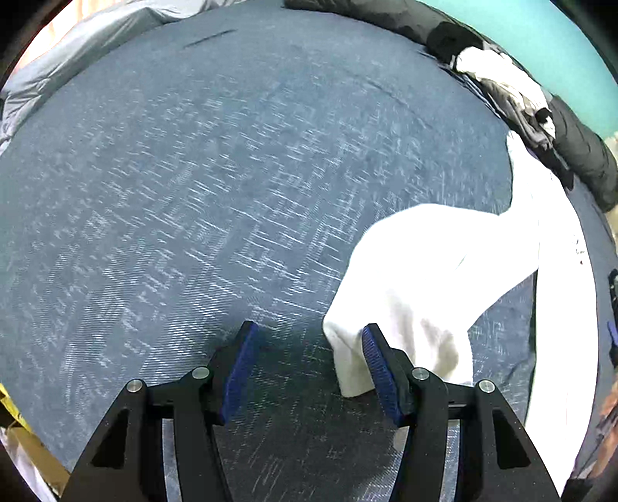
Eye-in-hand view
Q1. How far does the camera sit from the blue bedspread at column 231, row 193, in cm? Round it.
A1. 13 cm

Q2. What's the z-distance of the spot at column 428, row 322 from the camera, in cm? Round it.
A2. 11 cm

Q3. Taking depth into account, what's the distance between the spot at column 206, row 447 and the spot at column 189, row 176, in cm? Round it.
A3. 14 cm

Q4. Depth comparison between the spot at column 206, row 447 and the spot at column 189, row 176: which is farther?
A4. the spot at column 189, row 176

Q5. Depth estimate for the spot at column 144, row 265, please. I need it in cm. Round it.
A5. 11 cm

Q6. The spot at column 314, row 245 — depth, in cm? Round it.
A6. 13 cm

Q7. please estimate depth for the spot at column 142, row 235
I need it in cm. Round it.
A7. 11 cm

